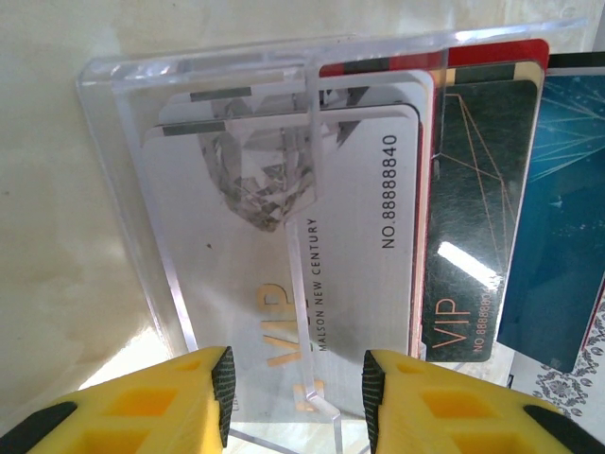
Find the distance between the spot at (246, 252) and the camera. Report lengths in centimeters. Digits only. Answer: 8.5
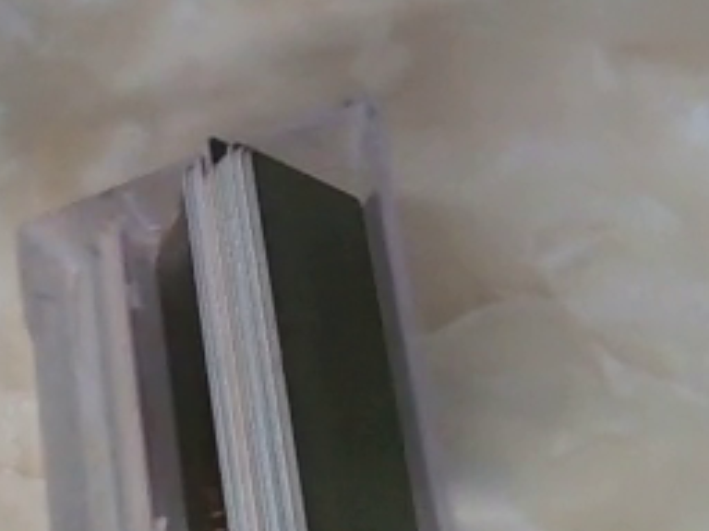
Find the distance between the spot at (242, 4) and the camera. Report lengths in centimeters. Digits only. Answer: 30.4
